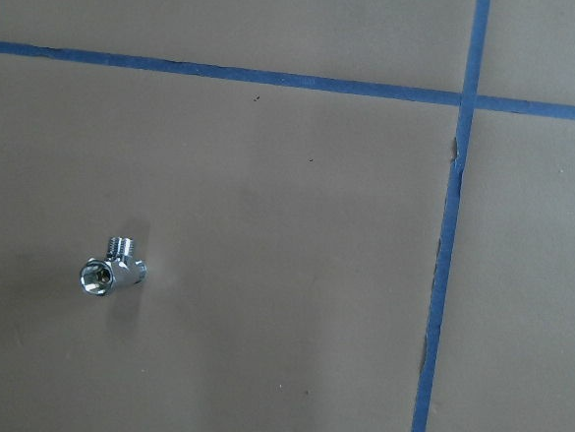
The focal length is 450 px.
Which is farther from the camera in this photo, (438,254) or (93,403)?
(93,403)

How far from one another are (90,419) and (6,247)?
0.16 meters

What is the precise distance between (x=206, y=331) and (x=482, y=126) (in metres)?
0.27

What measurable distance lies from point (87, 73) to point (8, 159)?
9.9 cm

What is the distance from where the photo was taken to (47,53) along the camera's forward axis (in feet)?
1.24

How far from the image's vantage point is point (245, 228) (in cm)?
35.9

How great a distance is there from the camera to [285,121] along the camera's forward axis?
35.7 cm

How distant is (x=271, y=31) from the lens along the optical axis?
360 millimetres

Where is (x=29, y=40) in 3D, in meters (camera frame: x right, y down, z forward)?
(-0.216, -0.147, 0.381)

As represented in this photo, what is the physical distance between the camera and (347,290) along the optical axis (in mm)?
349

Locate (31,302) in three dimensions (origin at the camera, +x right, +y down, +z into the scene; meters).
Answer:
(-0.211, 0.072, 0.375)

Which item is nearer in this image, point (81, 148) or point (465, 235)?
point (465, 235)

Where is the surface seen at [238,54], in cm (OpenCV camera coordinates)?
(-3.9, -12.9, 36.2)

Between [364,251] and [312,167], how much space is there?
7.6 centimetres

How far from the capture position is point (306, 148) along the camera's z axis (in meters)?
0.35

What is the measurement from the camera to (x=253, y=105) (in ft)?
1.18

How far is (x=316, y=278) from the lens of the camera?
1.155ft

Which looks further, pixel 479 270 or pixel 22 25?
pixel 22 25

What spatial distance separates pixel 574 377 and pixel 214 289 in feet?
0.91

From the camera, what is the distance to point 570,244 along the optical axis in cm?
33.4

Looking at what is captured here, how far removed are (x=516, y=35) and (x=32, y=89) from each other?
0.39 meters
